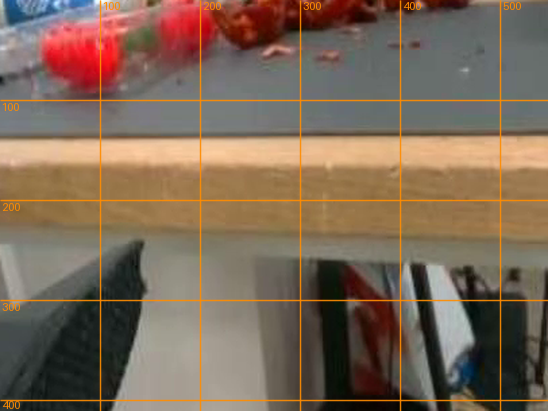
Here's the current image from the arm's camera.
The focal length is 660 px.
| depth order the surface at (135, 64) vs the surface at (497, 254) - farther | surface at (135, 64) |
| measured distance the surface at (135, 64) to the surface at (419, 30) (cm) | 22 |
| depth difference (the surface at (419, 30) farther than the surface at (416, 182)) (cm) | 26 |
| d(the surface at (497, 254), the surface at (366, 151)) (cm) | 6 |
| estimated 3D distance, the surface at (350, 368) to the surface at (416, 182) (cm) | 106 |
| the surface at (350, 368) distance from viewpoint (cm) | 125 |
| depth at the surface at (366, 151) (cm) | 25 |
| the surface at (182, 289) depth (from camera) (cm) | 115 |
